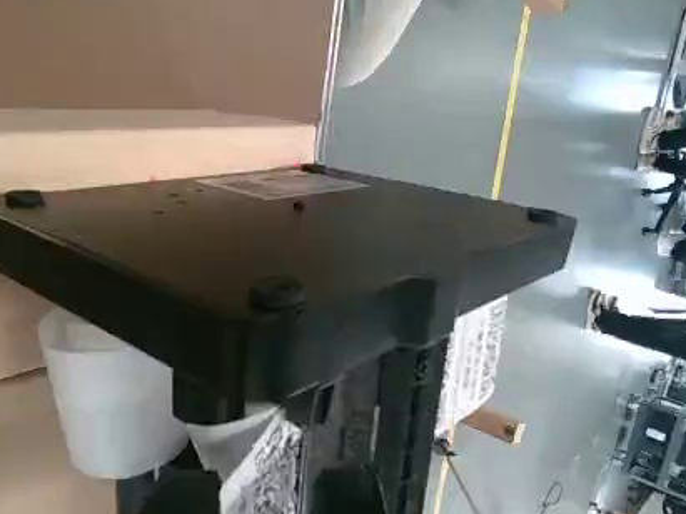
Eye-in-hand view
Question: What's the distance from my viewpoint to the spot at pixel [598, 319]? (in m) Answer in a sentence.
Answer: The spot at pixel [598, 319] sits about 4.06 m away.

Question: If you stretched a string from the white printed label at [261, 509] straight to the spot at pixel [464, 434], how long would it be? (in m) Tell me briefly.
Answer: Around 2.82 m, point to point.

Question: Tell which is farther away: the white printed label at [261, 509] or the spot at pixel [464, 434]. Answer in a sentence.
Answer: The farther one is the spot at pixel [464, 434].

